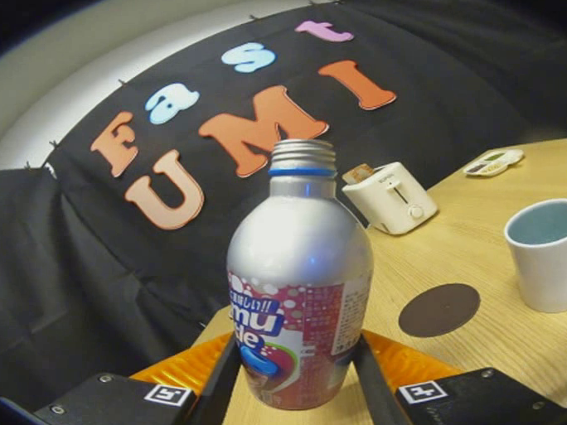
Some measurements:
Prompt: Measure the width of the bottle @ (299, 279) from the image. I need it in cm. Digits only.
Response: 5.8

